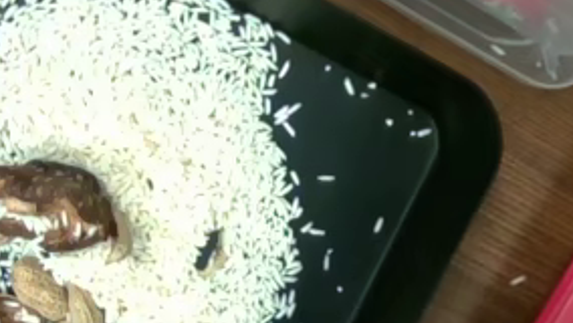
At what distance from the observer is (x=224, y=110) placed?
24.7 cm

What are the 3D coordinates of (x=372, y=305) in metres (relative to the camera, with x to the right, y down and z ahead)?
(0.034, 0.057, 0.253)

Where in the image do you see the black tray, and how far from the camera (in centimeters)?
(404, 241), 25.2 centimeters

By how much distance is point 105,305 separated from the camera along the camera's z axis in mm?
246

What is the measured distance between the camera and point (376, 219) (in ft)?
0.835

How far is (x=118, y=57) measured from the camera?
0.244 metres

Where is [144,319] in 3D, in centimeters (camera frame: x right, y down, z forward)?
(-5.3, 6.0, 24.8)

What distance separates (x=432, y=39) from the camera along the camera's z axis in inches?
9.87

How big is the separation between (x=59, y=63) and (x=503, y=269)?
18.7 cm

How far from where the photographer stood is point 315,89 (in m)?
0.249

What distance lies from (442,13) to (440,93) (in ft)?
0.113

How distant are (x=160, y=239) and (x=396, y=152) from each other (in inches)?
3.74

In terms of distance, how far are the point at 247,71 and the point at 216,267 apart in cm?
7.4

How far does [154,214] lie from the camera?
0.806ft

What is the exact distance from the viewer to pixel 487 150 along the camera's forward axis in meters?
0.221
